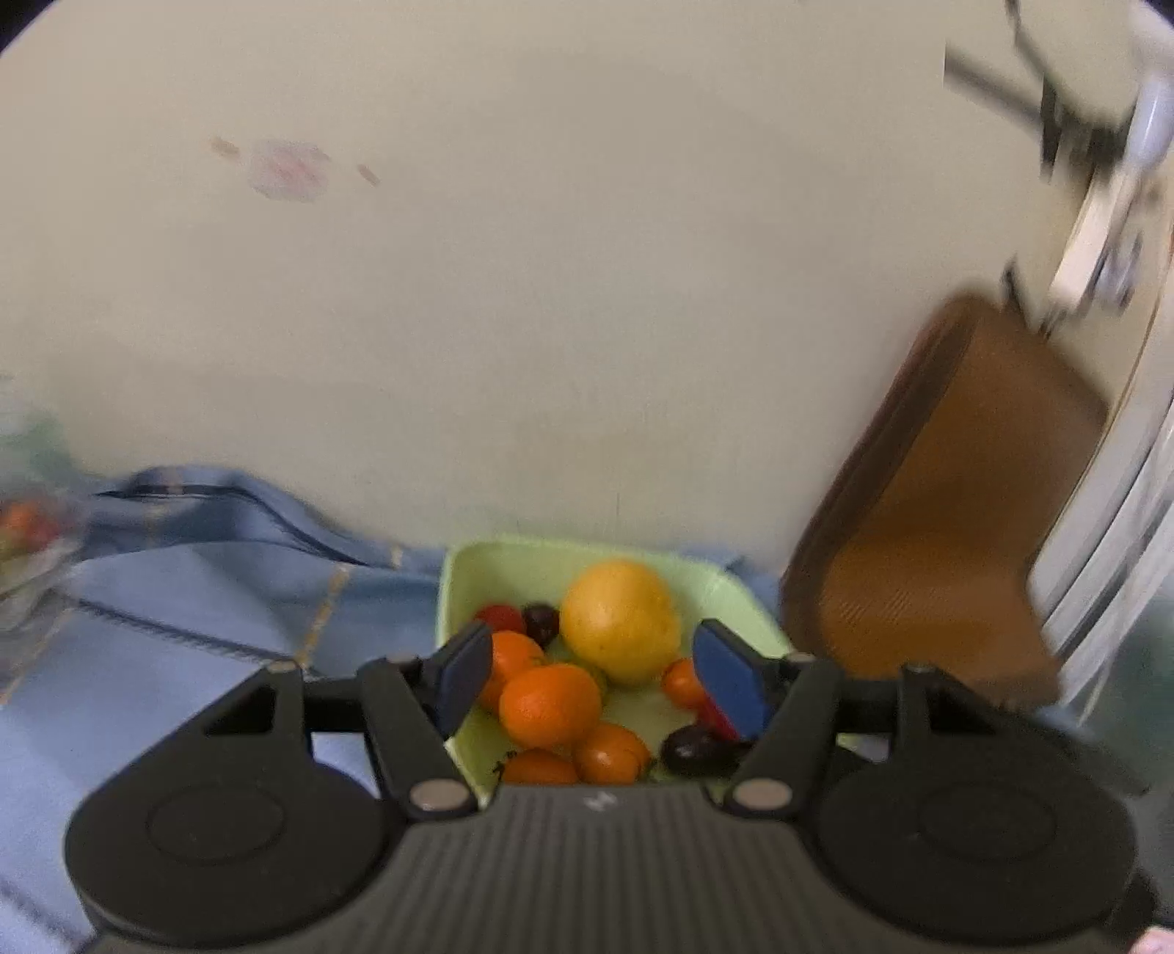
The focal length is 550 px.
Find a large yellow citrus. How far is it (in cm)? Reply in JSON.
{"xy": [619, 620], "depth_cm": 25.7}
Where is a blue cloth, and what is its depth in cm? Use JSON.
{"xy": [183, 624], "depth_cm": 20.3}
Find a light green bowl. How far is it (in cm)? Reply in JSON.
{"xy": [469, 579], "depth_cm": 26.8}
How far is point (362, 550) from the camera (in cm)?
28.6
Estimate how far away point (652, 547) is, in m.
0.344
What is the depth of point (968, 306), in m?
0.263
